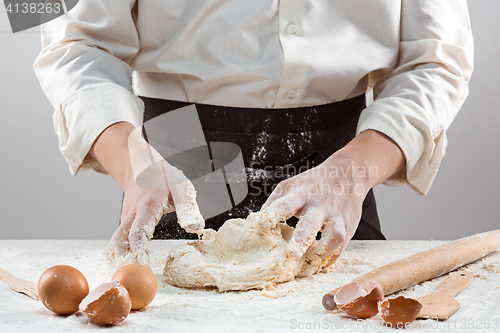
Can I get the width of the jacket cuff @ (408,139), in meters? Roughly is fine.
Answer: 0.12
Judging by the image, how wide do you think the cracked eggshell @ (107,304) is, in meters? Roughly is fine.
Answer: 0.05
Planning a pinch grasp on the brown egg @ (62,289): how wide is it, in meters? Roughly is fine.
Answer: 0.05
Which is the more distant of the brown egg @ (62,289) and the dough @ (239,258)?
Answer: dough
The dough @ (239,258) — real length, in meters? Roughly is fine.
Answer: 0.18
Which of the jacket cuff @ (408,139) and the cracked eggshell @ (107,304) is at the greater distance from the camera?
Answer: jacket cuff
